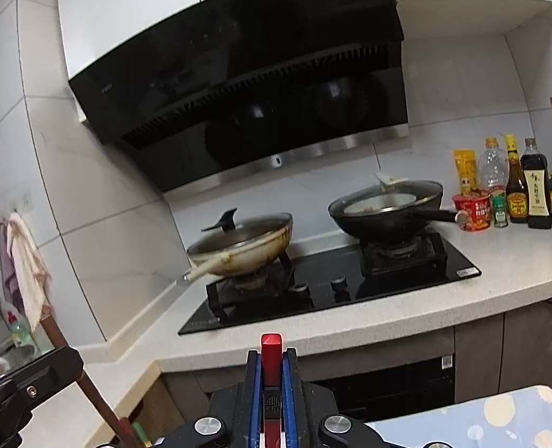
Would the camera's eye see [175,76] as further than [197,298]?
No

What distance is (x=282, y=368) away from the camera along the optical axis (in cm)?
10.7

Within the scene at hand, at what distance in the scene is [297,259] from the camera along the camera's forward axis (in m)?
1.121

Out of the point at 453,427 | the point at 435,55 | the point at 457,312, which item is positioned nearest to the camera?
the point at 453,427

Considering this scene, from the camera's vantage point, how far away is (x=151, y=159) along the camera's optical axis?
1.061 meters

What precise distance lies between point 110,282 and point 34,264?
22.8 centimetres

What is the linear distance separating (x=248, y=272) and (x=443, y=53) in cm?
101.8

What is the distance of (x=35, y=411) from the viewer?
21.61 inches

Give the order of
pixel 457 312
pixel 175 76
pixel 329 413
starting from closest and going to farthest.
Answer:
1. pixel 329 413
2. pixel 457 312
3. pixel 175 76

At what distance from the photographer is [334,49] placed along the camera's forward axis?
72.7 cm

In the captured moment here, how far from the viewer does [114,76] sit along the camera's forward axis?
0.774 meters

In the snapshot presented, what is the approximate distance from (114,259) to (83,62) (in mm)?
604

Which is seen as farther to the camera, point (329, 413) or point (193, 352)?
point (193, 352)

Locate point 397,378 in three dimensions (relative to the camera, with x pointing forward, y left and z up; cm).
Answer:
(61.4, -26.4, -32.0)

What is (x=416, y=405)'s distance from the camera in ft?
2.032

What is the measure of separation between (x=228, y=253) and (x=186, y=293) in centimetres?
41.6

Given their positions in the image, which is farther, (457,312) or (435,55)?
(435,55)

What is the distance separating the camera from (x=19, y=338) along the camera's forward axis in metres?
0.743

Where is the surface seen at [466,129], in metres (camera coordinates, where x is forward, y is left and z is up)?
(1.002, -0.666, 0.361)

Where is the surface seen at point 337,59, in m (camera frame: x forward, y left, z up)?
(0.791, -0.160, 0.445)

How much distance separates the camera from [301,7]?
26.36 inches

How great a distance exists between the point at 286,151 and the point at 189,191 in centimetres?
37.8

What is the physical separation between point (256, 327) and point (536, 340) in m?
0.663
